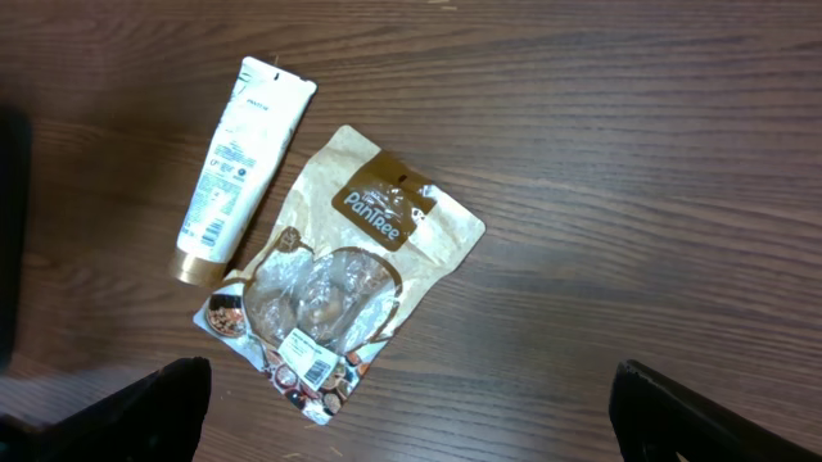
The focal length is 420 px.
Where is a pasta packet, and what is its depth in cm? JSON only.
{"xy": [373, 235], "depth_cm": 34.5}
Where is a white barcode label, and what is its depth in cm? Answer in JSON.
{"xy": [312, 361], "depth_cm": 36.5}
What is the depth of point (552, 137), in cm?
32.9
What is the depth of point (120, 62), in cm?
46.7
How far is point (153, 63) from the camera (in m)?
0.452
